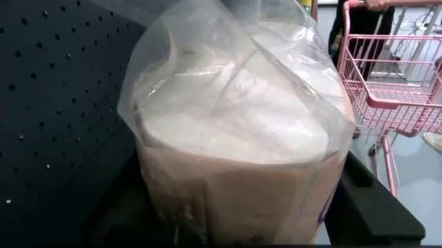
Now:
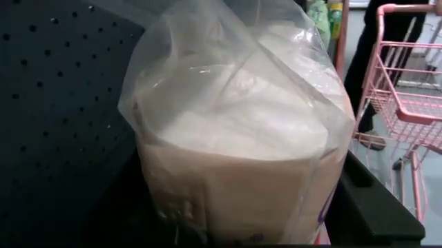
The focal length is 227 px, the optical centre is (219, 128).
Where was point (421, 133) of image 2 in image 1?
[389, 117]
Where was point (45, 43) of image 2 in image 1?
[35, 35]
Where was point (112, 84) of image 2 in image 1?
[102, 76]
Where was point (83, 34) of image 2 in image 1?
[72, 27]
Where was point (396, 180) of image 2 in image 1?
[372, 165]
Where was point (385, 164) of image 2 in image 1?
[360, 151]
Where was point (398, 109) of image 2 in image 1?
[367, 97]
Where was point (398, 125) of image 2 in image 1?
[369, 112]
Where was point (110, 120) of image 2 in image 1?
[102, 112]
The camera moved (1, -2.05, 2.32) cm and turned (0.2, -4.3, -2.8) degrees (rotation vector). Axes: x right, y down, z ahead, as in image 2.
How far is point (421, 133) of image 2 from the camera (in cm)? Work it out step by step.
Match in image 1: (389, 117)
Lens distortion: small
Corrected for the turn = (389, 117) rotated by (-0.2, 4.3, 2.8) degrees = (418, 126)
Shift in y = 126 − 133 = -7 px, too small to triangulate
Estimated depth ≈ 72.3 cm
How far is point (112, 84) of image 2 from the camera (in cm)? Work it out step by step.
Match in image 1: (102, 76)
Lens distortion: small
Corrected for the turn = (102, 76) rotated by (-0.2, 4.3, 2.8) degrees = (125, 74)
Shift in x = 125 − 112 = 13 px
Pixels from centre = 125 − 219 = -94 px
Depth = (focal length × move right − pixels from centre × move ahead) / shift = (227 × 1 − (-94) × 2.32) / 13 = (227 − (-218.08)) / 13 = 445.08 / 13 = 34.2 cm
